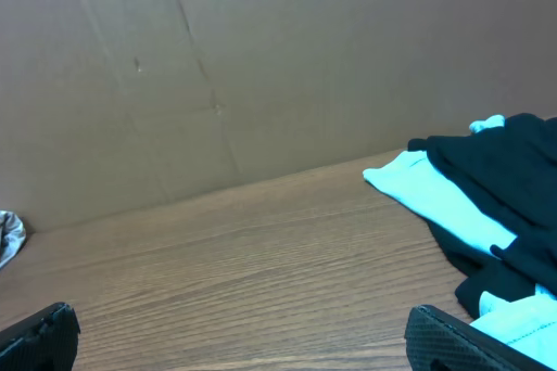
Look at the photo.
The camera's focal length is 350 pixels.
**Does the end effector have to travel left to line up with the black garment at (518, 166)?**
No.

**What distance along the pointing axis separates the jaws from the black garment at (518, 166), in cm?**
Approx. 31.0 cm.

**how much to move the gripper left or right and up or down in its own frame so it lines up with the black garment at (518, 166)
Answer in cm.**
Right by 31.8 cm; down by 6.7 cm.

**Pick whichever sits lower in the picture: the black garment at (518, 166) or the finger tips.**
The finger tips.

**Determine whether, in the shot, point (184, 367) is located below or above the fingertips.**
Below.

